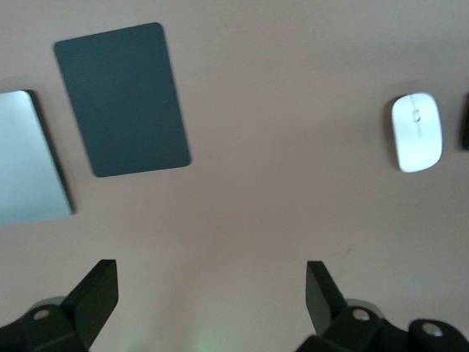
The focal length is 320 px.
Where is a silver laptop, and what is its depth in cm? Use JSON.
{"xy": [12, 182], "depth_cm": 51.6}
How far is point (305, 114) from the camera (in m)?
0.459
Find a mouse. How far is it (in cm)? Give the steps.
Location: (416, 121)
Edges: (394, 135), (440, 128)
Size in pixels = √((440 - 394)² + (135 - 128)²) = 47 px
Actual size ≈ 6.0 cm
Depth = focal length × actual size / size in pixels = 320 × 6.0 / 47 = 40.9 cm
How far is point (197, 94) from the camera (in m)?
0.458
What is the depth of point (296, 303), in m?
0.571
